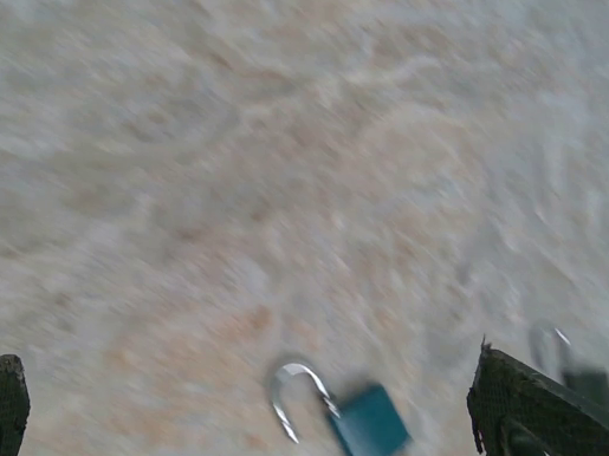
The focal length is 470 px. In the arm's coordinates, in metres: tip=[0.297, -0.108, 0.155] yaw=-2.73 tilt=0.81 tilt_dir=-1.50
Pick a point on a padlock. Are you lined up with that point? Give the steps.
Padlock: at (368, 427)
Where the gripper would land if lowered straight down: (150, 361)
Error right in the picture ≈ 0.114 m
Error up in the picture ≈ -0.036 m
Picture right, in the arm's axes = (cos(yaw), sin(yaw)) = (cos(-2.73), sin(-2.73)) = (-0.916, -0.400)
Picture up, in the arm's axes = (-sin(yaw), cos(yaw)) = (0.400, -0.916)
Move = error right * picture right + error up * picture up = 0.114 * (-0.916, -0.400) + (-0.036) * (0.400, -0.916) = (-0.119, -0.013) m
Goal = tip + move = (0.297, -0.108) + (-0.119, -0.013) = (0.178, -0.121) m
Distance to move = sqrt((-0.119)^2 + (-0.013)^2) = 0.120 m
Lined up (within 0.02 m)? 0.120 >= 0.02, so no
